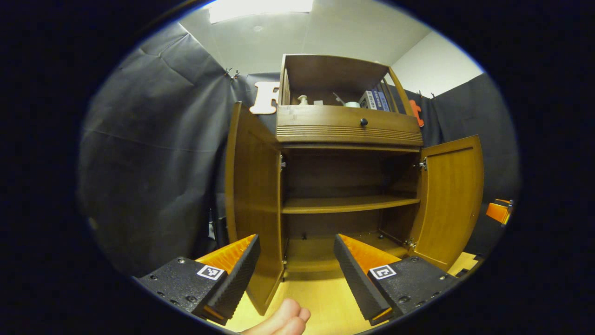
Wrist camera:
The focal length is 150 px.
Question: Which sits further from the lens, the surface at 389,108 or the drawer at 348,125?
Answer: The surface at 389,108.

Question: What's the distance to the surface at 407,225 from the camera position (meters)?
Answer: 0.47 m.

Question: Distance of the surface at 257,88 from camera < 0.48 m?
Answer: No.

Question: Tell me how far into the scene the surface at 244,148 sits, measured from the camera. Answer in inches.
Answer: 8 in.

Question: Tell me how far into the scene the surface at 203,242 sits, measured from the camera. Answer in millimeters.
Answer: 592 mm.

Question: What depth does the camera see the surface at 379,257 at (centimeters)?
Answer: 8 cm.

